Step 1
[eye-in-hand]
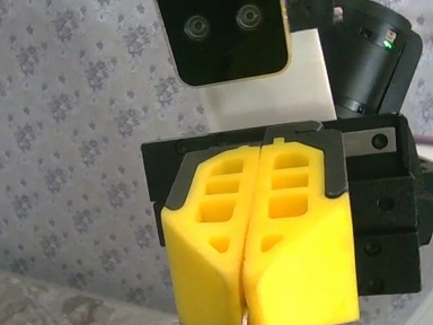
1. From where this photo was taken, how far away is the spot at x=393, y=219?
It's about 161 mm away.
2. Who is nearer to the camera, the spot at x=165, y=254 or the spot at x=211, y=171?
The nearer one is the spot at x=211, y=171.
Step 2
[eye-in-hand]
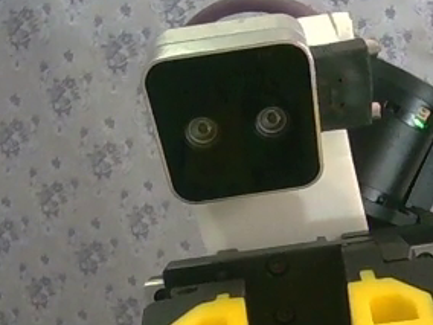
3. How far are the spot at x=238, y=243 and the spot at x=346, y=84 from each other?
I'd say 60 mm.
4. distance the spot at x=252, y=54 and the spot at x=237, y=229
58 mm or so.
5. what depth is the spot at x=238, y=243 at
It's roughly 185 mm from the lens.
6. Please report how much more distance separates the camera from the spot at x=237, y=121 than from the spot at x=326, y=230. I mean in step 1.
Roughly 80 mm.
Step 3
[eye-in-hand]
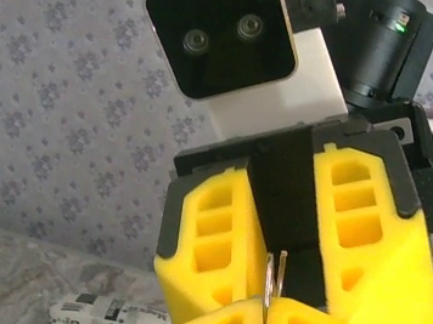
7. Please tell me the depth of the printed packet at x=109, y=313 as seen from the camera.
626 mm, roughly.
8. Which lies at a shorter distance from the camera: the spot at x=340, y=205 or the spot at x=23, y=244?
Pretty sure it's the spot at x=340, y=205.
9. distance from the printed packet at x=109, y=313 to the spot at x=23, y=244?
They're about 252 mm apart.
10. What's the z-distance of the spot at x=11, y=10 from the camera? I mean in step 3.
Approximately 773 mm.
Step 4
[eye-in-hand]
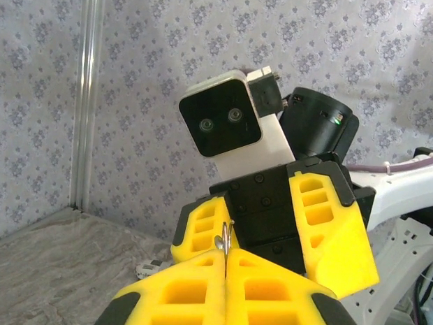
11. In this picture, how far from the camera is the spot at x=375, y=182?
Approximately 308 mm.
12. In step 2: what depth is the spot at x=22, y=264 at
803 mm, roughly.
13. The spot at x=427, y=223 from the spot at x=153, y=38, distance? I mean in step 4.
approx 729 mm
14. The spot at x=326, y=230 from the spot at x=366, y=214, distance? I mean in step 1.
About 66 mm apart.
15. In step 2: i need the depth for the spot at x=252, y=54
About 150 mm from the camera.
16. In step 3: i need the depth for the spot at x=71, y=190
Roughly 856 mm from the viewpoint.
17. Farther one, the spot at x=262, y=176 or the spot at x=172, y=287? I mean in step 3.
The spot at x=262, y=176 is deeper.
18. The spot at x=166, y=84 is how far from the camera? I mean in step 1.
Roughly 717 mm.
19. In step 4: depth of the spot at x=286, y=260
Maybe 169 mm.
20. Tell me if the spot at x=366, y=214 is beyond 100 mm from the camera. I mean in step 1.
yep
